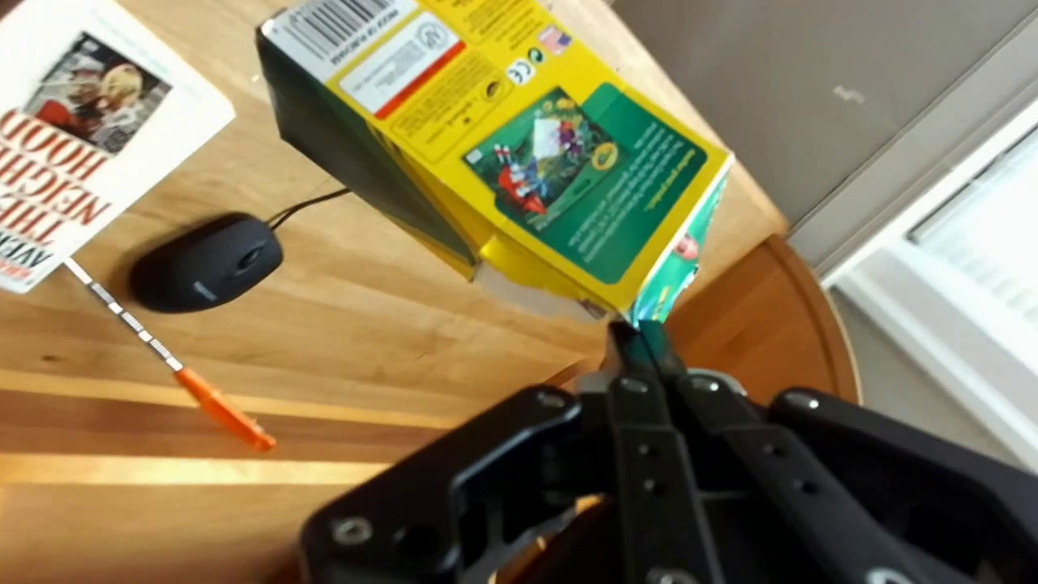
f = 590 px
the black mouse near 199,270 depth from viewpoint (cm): 42
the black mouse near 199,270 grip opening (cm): 6
